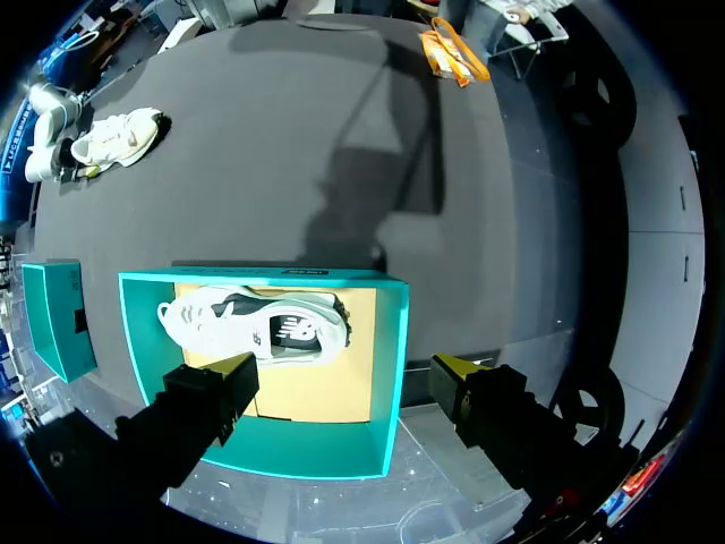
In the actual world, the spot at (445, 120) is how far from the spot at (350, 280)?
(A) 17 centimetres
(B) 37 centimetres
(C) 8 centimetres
B
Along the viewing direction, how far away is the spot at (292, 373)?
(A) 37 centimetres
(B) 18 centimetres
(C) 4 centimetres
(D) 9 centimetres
A
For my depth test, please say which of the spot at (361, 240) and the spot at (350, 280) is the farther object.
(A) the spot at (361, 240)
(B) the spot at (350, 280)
A
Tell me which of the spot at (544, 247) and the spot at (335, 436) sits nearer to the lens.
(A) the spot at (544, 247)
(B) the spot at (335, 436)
B
